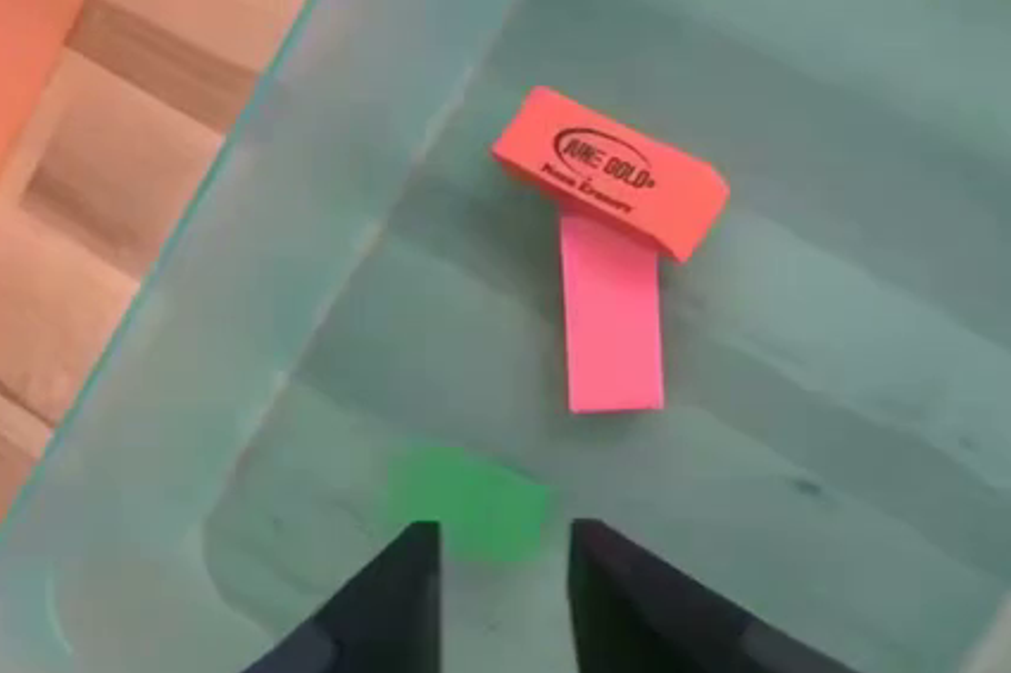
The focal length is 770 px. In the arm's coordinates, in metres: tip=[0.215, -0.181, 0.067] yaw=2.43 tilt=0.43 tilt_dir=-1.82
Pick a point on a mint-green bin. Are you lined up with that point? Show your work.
Mint-green bin: at (997, 348)
Spot straight below the gripper: (547, 504)
Offset right in the image ≈ 0.098 m
Offset up in the image ≈ 0.036 m
Image right, in the arm's axes = (cos(yaw), sin(yaw)) = (cos(2.43), sin(2.43)) = (-0.757, 0.653)
Image up, in the arm's axes = (-sin(yaw), cos(yaw)) = (-0.653, -0.757)
Move = offset right × image right + offset up × image up = 0.098 × (-0.757, 0.653) + 0.036 × (-0.653, -0.757) = (-0.098, 0.037) m
Goal = tip + move = (0.215, -0.181) + (-0.098, 0.037) = (0.117, -0.144) m
Distance to move = √((-0.098)² + 0.037²) = 0.105 m
Lined up (within 0.02 m)? 0.105 ≥ 0.02, so no
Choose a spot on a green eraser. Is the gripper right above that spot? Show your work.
Green eraser: at (474, 500)
Spot straight below the gripper: (547, 504)
Offset right in the image ≈ -0.018 m
Offset up in the image ≈ 0.001 m
Image right, in the arm's axes = (cos(yaw), sin(yaw)) = (cos(2.43), sin(2.43)) = (-0.757, 0.653)
Image up, in the arm's axes = (-sin(yaw), cos(yaw)) = (-0.653, -0.757)
Move = offset right × image right + offset up × image up = -0.018 × (-0.757, 0.653) + 0.001 × (-0.653, -0.757) = (0.013, -0.013) m
Goal = tip + move = (0.215, -0.181) + (0.013, -0.013) = (0.228, -0.194) m
Distance to move = √(0.013² + (-0.013)²) = 0.018 m
Lined up (within 0.02 m)? 0.018 < 0.02, so yes
